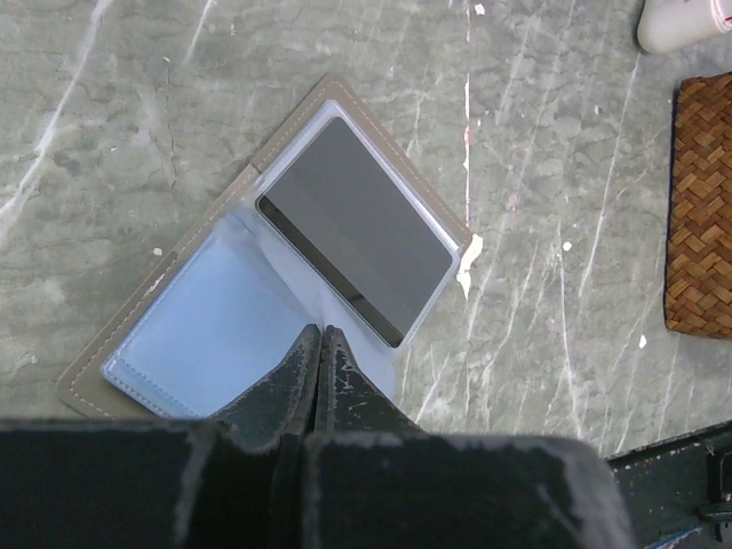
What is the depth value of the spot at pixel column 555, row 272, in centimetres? 29.4 centimeters
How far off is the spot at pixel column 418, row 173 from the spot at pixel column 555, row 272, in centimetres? 11.4 centimeters
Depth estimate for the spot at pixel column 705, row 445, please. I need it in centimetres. 39.5 centimeters
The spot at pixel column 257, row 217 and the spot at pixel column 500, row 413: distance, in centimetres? 16.7 centimeters
